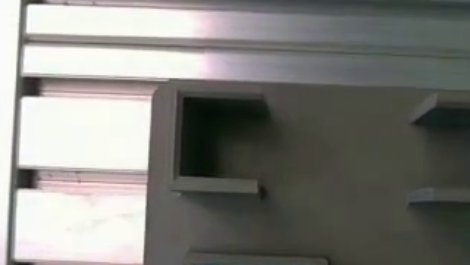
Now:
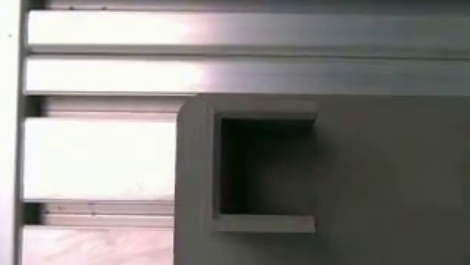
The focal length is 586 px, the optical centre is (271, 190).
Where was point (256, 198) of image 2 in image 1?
[219, 168]
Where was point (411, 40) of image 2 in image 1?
[357, 37]
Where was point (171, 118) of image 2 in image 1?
[146, 99]
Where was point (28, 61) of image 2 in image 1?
[26, 47]
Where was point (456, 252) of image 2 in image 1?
[388, 220]
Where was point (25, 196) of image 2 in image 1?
[21, 163]
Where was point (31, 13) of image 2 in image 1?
[30, 7]
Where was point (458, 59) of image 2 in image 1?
[397, 55]
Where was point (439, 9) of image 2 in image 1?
[381, 11]
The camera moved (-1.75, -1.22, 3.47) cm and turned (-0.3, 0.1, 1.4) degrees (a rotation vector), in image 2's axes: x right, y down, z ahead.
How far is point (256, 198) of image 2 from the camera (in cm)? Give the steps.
Same point in image 1: (219, 168)
Lens distortion: small
With the camera's turn undone = (219, 168) rotated by (0.3, -0.1, -1.4) degrees = (217, 166)
Disparity in x = 217 − 256 = -39 px
Pixels from centre = 217 − 271 = -54 px
Depth = (focal length × move right − pixels from centre × move ahead) ÷ disparity = (586 × (-1.75) − (-54) × 3.47) ÷ (-39) = (-1025.5 − (-187.38)) ÷ (-39) = -838.12 ÷ (-39) = 21.5 cm
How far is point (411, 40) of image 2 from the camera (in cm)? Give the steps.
Same point in image 1: (357, 37)
Lens distortion: small
With the camera's turn undone = (357, 37) rotated by (0.3, -0.1, -1.4) degrees = (352, 32)
Disparity in x = 352 − 411 = -59 px
Pixels from centre = 352 − 271 = 81 px
Depth = (focal length × move right − pixels from centre × move ahead) ÷ disparity = (586 × (-1.75) − 81 × 3.47) ÷ (-59) = (-1025.5 − 281.07) ÷ (-59) = -1306.57 ÷ (-59) = 22.1 cm
